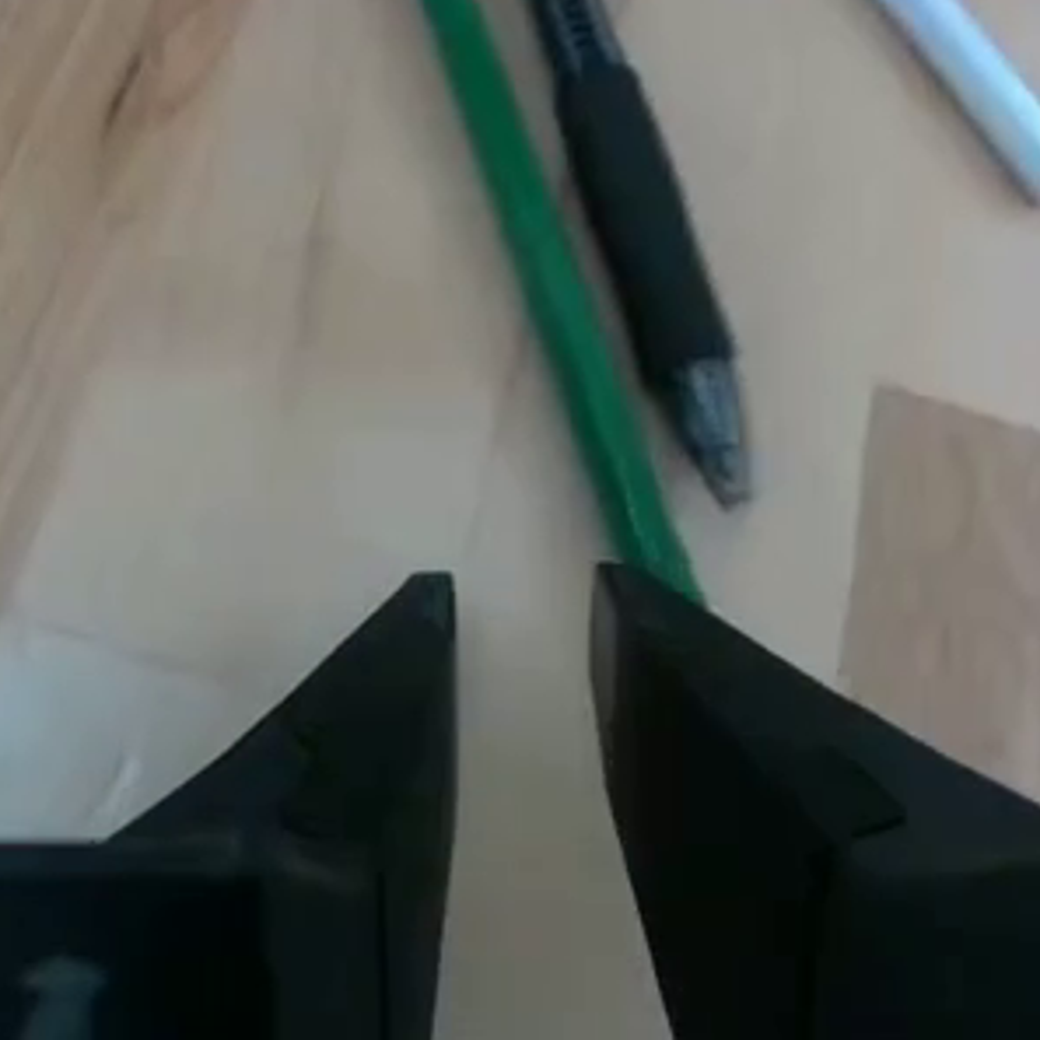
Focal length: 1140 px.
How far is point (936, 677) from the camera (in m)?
0.13
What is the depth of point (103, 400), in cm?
12.4
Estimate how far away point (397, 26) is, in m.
0.15
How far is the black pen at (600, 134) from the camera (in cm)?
13.8
